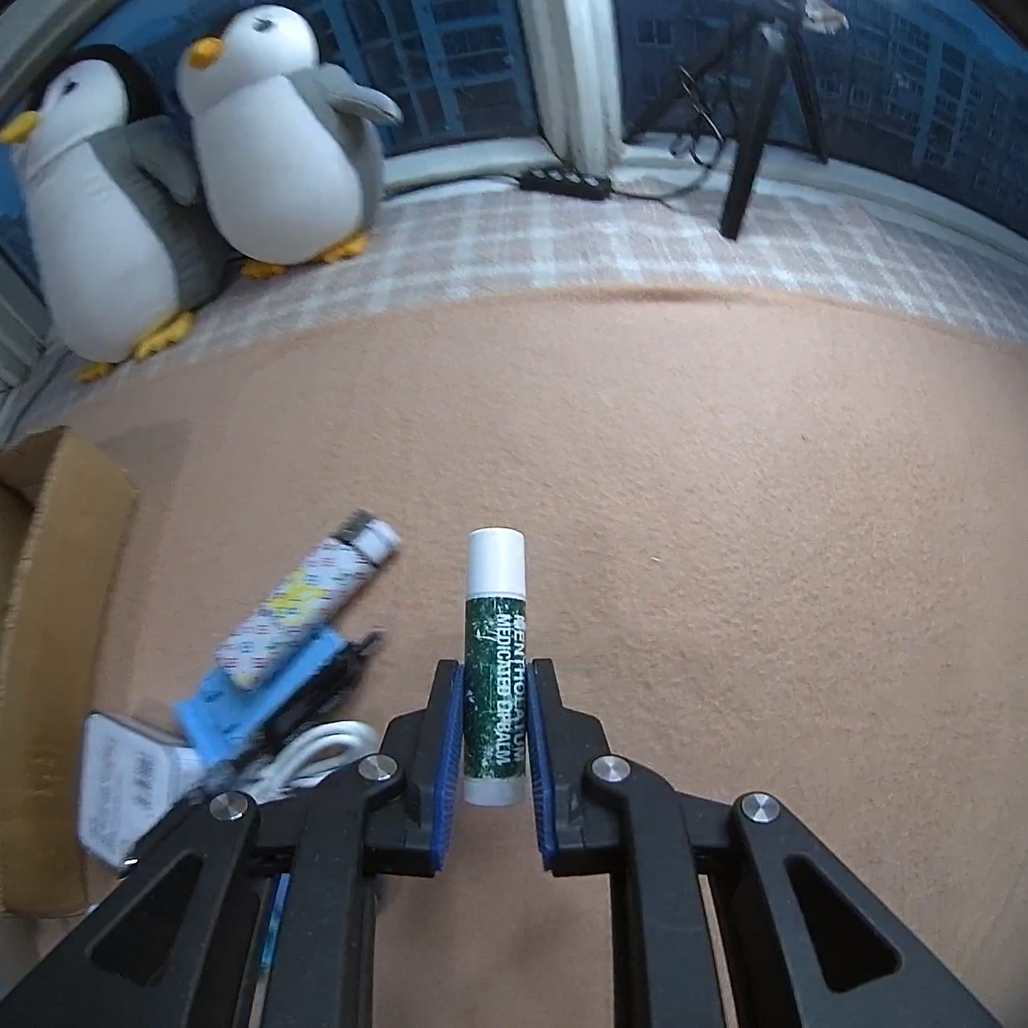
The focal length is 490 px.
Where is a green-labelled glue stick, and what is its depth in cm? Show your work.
Position in the image: (497, 551)
Opposite edges: (464, 667), (525, 666)
Apparent size = √((525 - 464)² + (667 - 666)²) = 61 px
Real size ≈ 1.5 cm
Depth = focal length × real size / apparent size = 490 × 1.5 / 61 = 12.0 cm
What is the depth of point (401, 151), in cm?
30.6
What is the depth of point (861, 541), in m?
0.153
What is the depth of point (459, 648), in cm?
16.8
